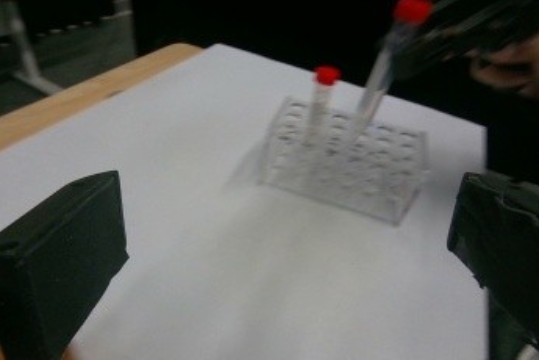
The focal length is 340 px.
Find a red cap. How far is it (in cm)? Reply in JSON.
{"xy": [414, 5], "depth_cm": 22.7}
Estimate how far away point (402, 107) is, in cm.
55.1
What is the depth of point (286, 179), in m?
0.367
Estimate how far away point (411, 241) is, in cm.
33.5
